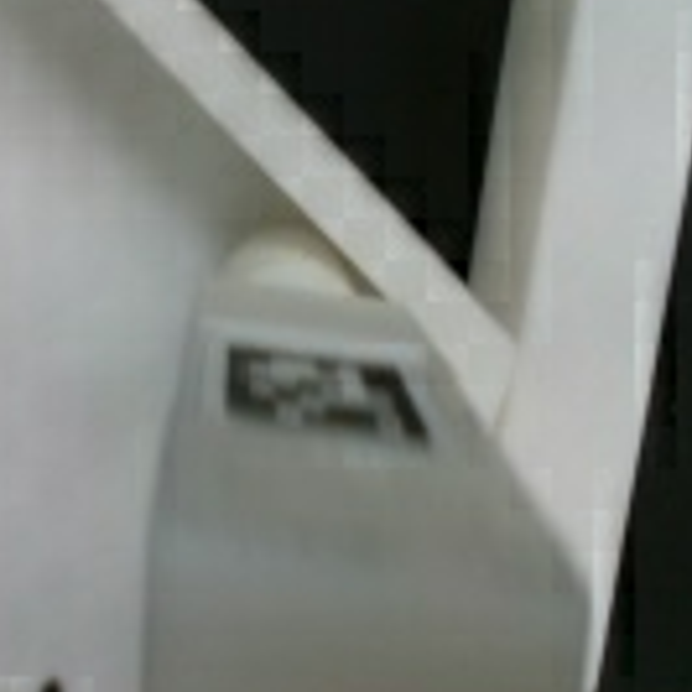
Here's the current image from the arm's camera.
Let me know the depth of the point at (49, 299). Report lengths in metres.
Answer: 0.144
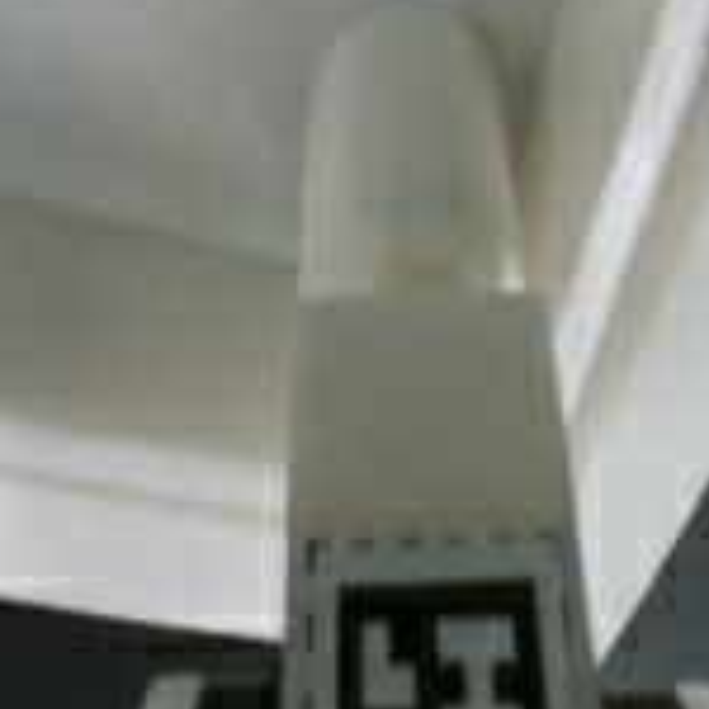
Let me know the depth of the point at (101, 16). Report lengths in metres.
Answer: 0.115
